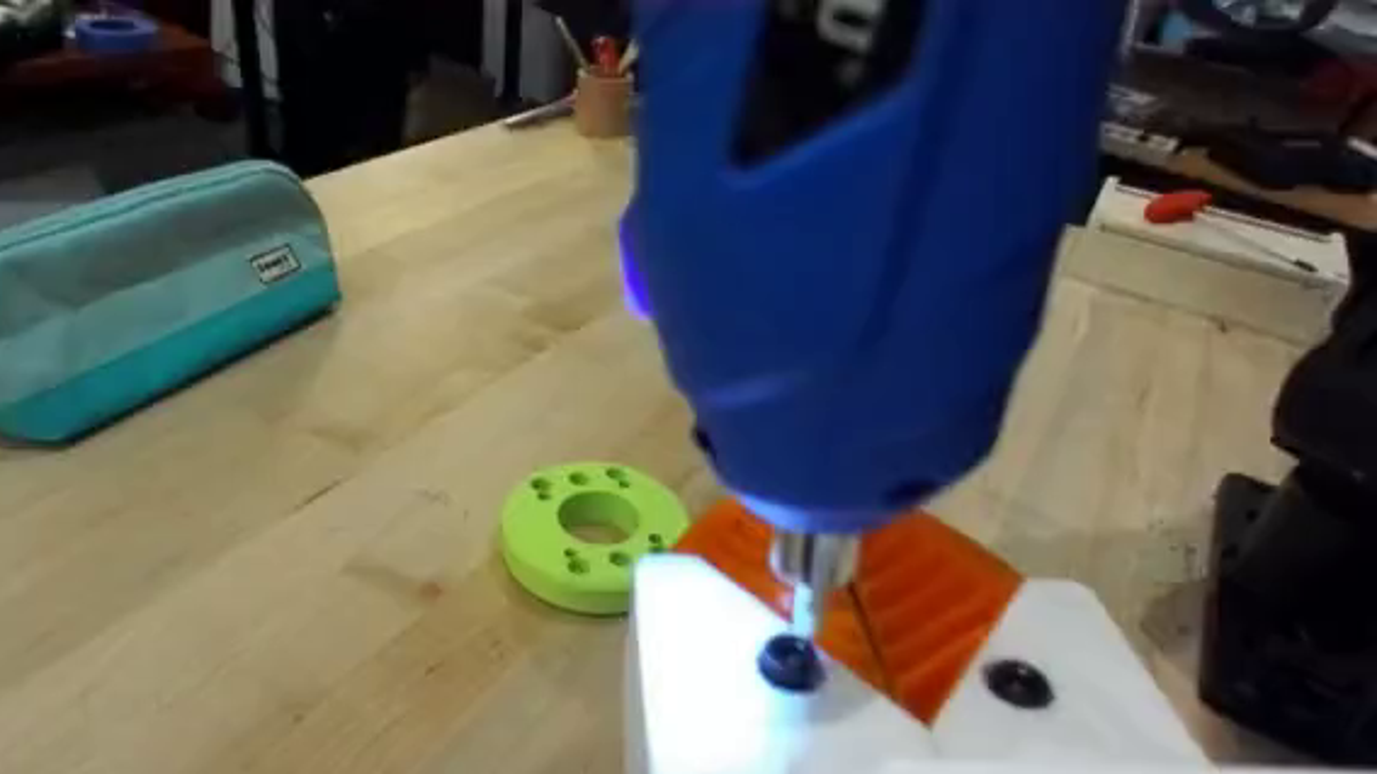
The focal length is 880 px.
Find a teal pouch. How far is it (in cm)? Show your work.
Pixel: (129, 289)
Edges: (70, 209), (162, 394)
Apparent size = √((162 − 70)² + (394 − 209)²) = 207 px
True size ≈ 9.6 cm
Depth = focal length × true size ÷ apparent size = 880 × 9.6 ÷ 207 = 40.8 cm
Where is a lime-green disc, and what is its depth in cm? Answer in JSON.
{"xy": [593, 535], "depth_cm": 41.3}
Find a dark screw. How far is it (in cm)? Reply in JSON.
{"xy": [788, 661], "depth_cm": 9.4}
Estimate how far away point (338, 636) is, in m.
0.353
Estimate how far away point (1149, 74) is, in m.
1.458
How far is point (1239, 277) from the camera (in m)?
0.710
